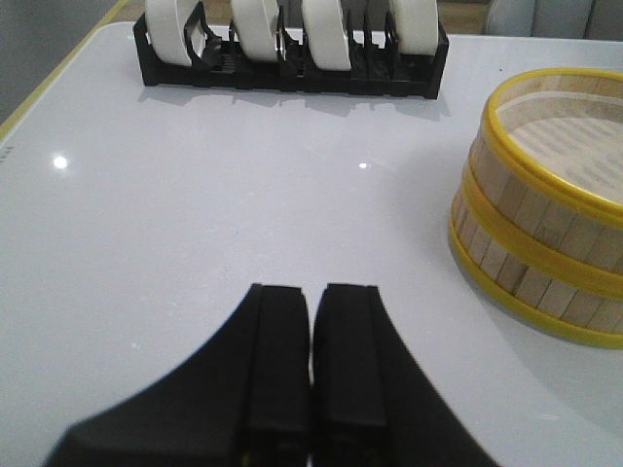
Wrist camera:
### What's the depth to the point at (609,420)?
Roughly 32.9 centimeters from the viewpoint.

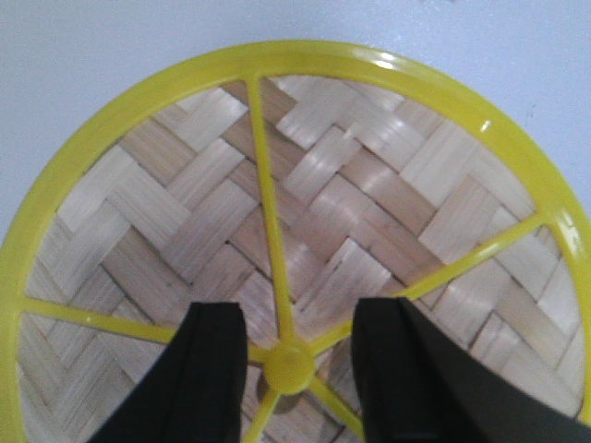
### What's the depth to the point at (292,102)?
Roughly 18.9 centimeters from the viewpoint.

